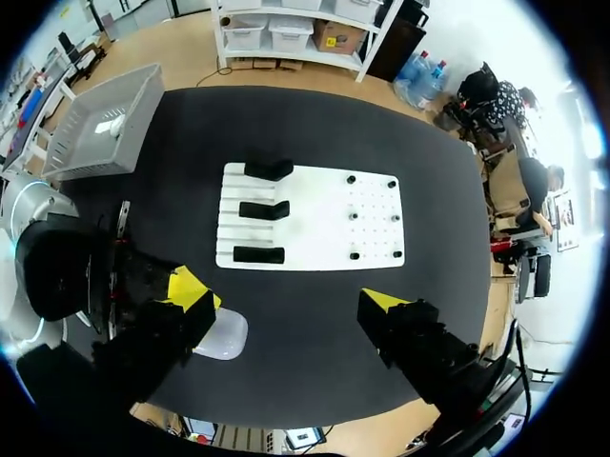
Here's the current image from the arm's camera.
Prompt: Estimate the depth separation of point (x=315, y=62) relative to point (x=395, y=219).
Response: 103.0 cm

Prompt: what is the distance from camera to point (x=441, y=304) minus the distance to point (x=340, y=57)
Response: -88.0 cm

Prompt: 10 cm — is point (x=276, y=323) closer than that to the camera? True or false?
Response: false

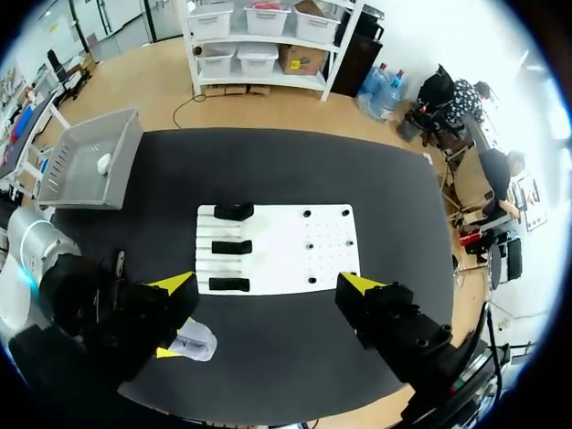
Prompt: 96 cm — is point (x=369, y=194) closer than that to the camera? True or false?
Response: true

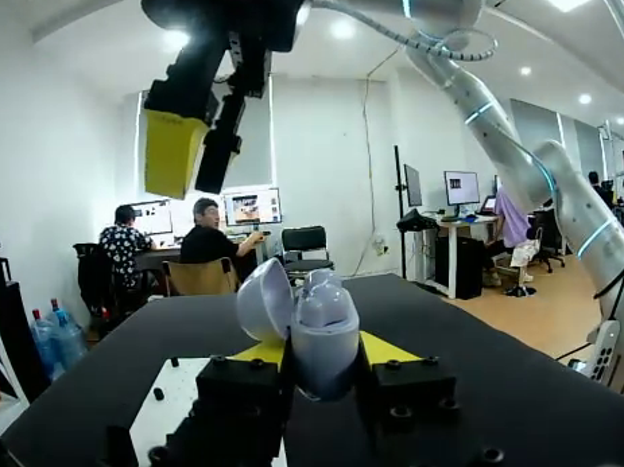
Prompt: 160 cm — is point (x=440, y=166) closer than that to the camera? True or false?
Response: false

